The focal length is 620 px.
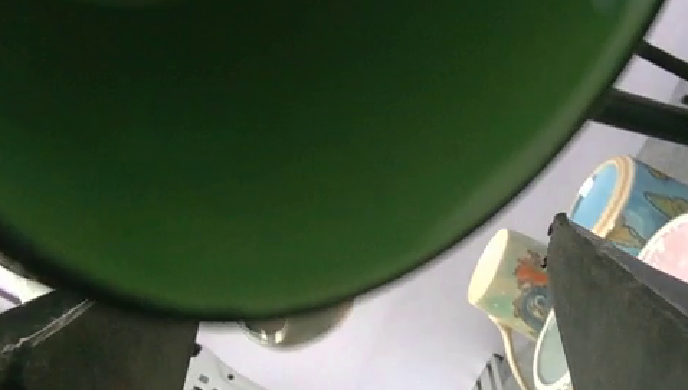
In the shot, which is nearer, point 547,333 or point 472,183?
point 472,183

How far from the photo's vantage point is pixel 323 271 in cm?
9.4

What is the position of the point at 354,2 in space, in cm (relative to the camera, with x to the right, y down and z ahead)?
(0.2, -4.0, 12.7)

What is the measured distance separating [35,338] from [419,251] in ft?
0.176

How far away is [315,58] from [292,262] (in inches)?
1.90

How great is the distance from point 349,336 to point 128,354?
31.15 inches

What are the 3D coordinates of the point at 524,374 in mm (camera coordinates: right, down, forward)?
(161, 159, 550)

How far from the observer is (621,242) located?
408mm

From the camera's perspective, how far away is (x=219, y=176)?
0.344ft

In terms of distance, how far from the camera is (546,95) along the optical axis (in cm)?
10.2

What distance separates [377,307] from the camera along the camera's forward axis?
0.866m

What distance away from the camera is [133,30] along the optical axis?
0.415 ft

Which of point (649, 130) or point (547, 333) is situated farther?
point (649, 130)

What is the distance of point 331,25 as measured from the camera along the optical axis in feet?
0.416

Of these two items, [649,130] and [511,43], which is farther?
[649,130]

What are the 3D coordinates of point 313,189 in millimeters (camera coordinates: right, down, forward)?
(-5, -1, 106)

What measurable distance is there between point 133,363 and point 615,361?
0.082 m

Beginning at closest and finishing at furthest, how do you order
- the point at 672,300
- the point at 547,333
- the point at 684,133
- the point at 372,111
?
1. the point at 672,300
2. the point at 372,111
3. the point at 547,333
4. the point at 684,133

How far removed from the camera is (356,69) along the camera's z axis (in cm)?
12.1

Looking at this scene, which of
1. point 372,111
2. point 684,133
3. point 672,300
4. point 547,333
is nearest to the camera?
point 672,300

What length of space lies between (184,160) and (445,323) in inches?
31.36

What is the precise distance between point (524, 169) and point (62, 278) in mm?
69

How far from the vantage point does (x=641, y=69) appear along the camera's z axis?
0.746 meters
